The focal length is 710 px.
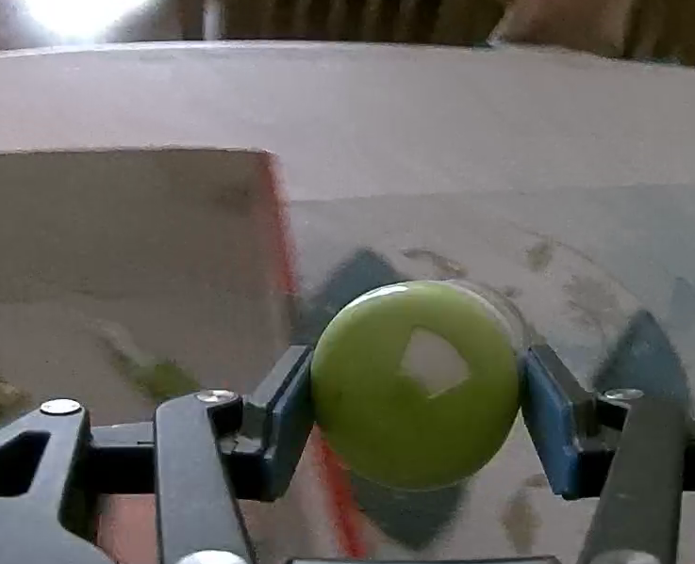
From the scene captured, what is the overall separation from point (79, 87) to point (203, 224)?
23.0 centimetres

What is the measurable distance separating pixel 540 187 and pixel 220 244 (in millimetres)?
261

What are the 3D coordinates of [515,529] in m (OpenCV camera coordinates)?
(0.083, 0.129, 0.341)

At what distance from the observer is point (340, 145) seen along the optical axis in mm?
507

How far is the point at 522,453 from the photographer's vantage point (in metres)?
0.370

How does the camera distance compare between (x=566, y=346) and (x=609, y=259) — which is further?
(x=609, y=259)

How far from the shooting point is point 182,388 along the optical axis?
1.136 feet

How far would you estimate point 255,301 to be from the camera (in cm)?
40.4

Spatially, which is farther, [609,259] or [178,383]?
[609,259]

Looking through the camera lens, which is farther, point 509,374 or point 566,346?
point 566,346

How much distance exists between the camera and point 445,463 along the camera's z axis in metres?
0.147

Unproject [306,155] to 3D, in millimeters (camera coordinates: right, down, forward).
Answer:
(-29, -89, 493)

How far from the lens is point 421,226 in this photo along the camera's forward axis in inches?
18.44

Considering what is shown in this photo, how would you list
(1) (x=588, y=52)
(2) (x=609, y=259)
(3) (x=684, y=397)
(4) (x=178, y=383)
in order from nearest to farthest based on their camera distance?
(4) (x=178, y=383), (3) (x=684, y=397), (2) (x=609, y=259), (1) (x=588, y=52)

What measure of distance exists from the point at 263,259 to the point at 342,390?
236 mm

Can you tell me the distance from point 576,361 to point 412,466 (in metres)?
0.296

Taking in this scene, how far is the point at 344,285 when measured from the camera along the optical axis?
0.427m

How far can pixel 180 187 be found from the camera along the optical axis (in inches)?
13.18

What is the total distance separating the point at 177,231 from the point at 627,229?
327 mm

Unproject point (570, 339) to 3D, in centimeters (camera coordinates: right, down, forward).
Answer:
(13.8, 3.8, 42.6)

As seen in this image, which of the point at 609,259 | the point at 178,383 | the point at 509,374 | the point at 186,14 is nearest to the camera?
the point at 509,374

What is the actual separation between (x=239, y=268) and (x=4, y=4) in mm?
1976

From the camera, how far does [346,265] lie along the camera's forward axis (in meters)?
0.438
